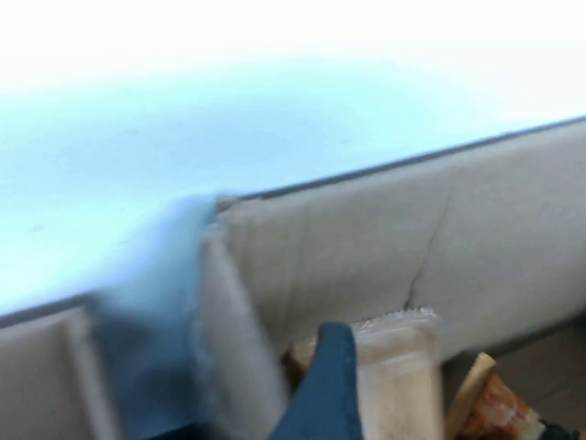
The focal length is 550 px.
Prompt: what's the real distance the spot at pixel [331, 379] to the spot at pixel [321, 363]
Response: 0.005 m

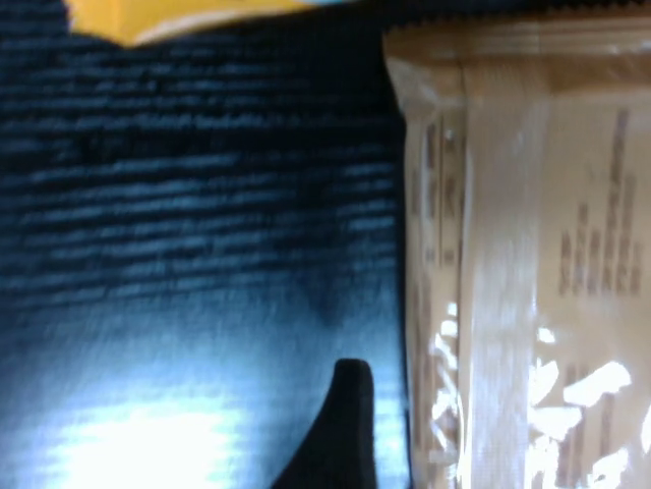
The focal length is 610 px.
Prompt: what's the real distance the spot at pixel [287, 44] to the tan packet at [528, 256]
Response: 0.068 m

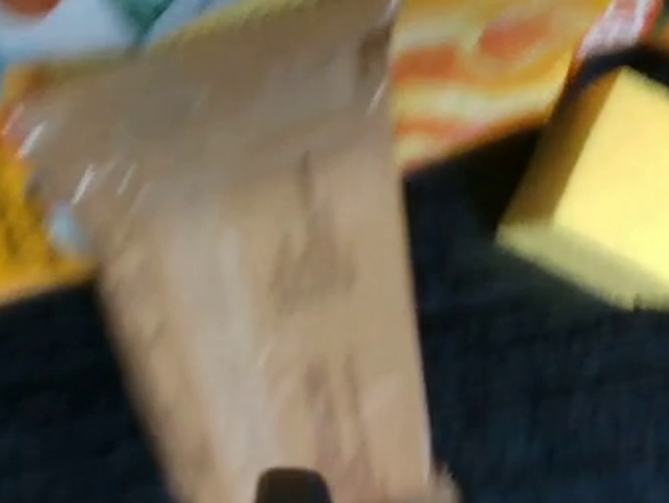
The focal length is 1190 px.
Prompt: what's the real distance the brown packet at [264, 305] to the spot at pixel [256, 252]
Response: 0.010 m

